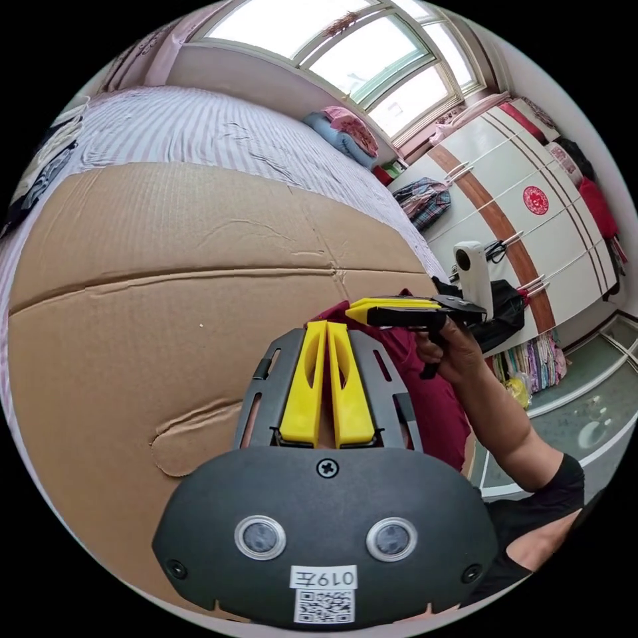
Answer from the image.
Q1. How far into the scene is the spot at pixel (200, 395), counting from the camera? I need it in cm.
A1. 17.6 cm

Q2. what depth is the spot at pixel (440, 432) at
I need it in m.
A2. 0.442 m

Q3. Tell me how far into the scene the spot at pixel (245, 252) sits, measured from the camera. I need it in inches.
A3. 11.4 in

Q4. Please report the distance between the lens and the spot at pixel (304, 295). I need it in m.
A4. 0.335 m

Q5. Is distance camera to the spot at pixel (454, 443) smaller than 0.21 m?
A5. no

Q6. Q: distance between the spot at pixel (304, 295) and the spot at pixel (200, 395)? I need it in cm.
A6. 23.3 cm

